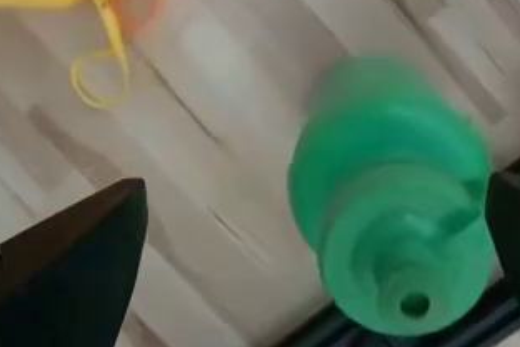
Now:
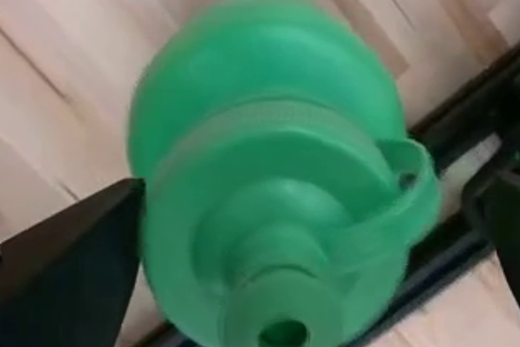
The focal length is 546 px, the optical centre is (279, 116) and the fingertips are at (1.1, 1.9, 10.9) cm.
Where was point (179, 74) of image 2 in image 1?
[327, 140]
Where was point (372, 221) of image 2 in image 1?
[464, 231]
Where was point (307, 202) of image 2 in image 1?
[421, 225]
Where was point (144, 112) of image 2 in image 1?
[303, 168]
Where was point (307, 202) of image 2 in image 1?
[421, 225]
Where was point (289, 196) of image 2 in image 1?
[409, 222]
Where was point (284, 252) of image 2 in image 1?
[409, 257]
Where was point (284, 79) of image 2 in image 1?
[397, 143]
